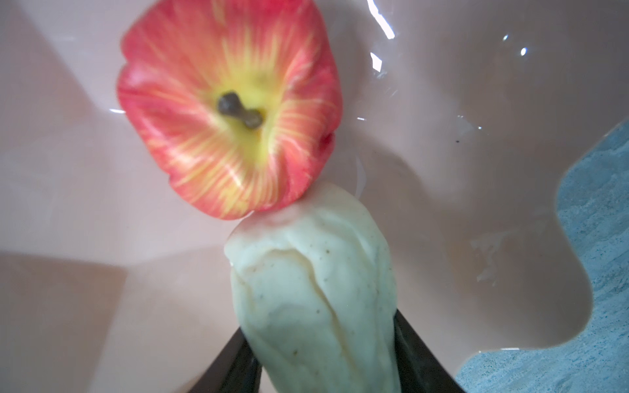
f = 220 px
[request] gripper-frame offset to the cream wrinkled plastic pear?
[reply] 2 millimetres to the left, 40 millimetres up, 15 millimetres back
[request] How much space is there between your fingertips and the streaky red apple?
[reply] roughly 84 millimetres
